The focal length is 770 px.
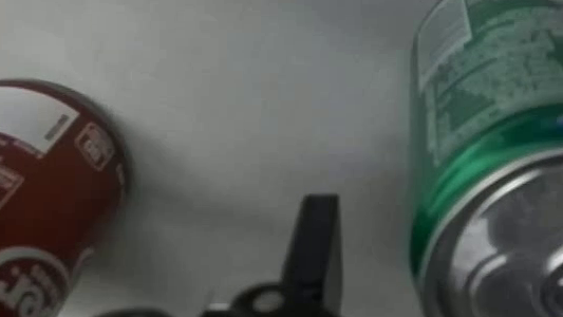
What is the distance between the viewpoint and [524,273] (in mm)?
127

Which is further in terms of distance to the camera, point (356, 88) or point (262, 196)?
point (262, 196)

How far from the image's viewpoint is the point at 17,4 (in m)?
0.229

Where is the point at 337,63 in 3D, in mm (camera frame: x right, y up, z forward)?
(16, 27, 223)

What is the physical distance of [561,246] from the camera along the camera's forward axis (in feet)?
0.404

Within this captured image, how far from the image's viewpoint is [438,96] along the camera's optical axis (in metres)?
0.157

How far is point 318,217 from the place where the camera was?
0.480 feet

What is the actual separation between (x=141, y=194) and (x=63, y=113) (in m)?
0.041

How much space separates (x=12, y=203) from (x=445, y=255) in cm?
11.2

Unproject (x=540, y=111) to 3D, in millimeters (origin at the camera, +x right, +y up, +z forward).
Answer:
(43, 8, 125)

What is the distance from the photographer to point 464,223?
0.409 feet

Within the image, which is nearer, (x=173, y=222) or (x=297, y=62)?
(x=297, y=62)

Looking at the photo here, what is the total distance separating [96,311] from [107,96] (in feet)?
0.280

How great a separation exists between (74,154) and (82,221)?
0.019 metres

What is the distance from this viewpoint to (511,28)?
0.160 meters

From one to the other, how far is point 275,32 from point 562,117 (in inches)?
4.50

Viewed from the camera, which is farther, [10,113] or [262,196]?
[262,196]

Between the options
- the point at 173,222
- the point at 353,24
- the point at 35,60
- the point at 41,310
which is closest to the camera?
the point at 41,310

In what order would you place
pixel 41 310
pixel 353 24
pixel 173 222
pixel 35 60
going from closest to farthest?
pixel 41 310
pixel 353 24
pixel 35 60
pixel 173 222

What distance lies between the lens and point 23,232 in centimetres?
19.3

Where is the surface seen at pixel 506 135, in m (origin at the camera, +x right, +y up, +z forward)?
(0.037, 0.004, 0.124)

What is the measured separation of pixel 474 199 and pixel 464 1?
81 millimetres

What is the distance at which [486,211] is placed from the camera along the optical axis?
12.3cm
